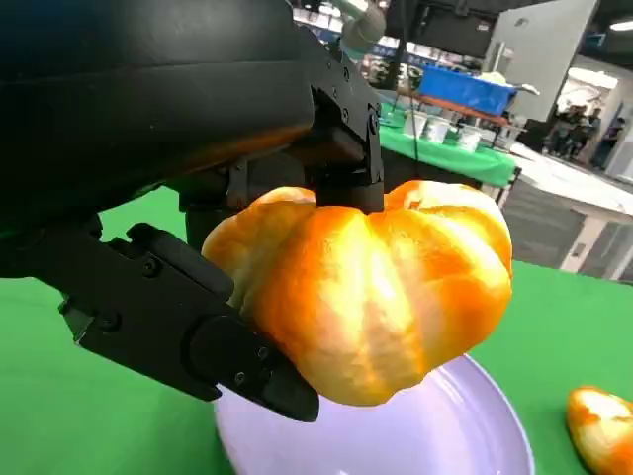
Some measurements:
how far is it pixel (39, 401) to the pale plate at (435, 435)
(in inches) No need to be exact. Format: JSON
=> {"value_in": 9}
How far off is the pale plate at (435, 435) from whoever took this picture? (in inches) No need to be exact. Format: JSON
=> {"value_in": 10}
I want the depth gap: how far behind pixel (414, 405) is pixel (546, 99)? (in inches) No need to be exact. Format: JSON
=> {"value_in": 36}
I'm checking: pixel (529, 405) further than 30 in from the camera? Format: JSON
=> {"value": false}
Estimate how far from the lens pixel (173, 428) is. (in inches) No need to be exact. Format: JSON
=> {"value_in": 8}
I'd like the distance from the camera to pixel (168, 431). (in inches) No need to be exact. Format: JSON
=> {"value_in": 8}
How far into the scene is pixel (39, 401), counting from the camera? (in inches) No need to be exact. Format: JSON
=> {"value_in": 8}
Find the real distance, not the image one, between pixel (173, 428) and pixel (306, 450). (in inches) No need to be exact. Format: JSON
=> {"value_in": 3}
